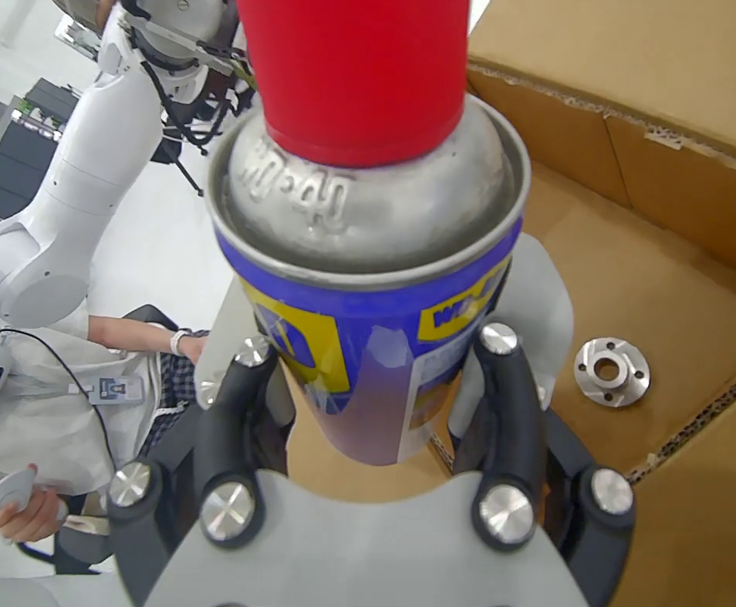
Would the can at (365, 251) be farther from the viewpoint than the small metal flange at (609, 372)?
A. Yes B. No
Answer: B. No
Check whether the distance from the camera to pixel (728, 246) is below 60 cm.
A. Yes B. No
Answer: A. Yes
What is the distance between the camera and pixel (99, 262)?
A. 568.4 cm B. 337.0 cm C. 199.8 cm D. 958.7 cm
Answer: B. 337.0 cm
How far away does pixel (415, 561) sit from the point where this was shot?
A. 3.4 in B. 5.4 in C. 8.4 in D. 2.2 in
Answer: D. 2.2 in
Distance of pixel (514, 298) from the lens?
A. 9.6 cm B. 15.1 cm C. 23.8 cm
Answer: A. 9.6 cm
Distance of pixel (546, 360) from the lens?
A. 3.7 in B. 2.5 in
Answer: A. 3.7 in
